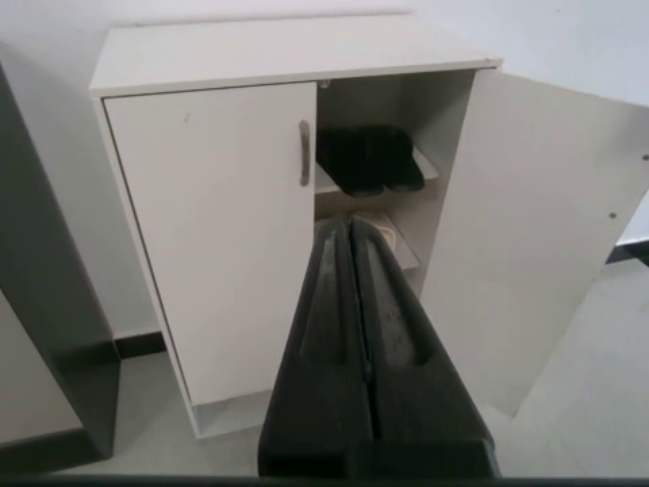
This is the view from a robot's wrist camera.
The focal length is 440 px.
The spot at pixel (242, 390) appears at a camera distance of 0.84 m.
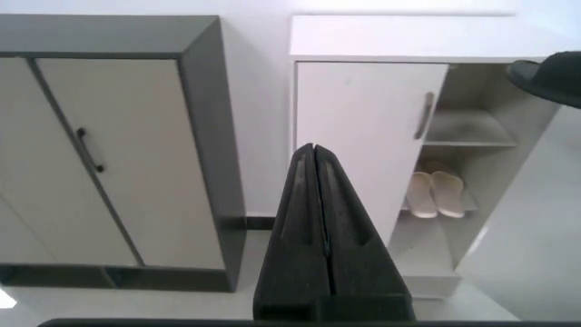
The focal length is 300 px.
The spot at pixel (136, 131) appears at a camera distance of 0.55 m.
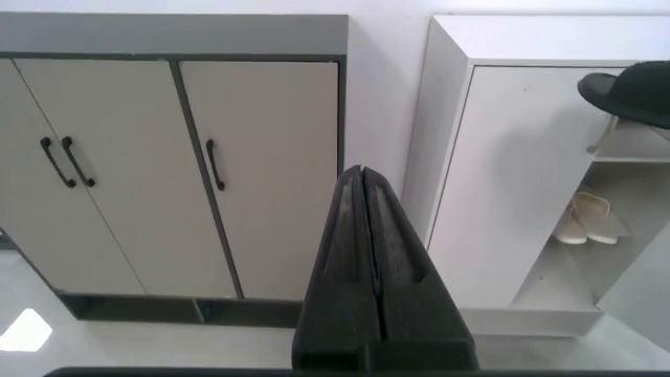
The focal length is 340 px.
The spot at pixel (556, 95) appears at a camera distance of 0.49 m.
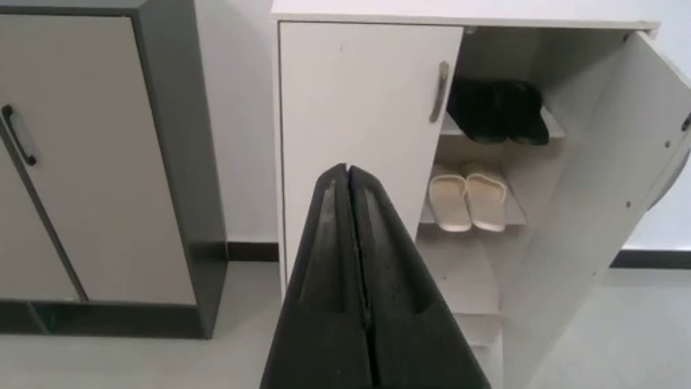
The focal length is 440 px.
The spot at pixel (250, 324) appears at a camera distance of 1.03 m.
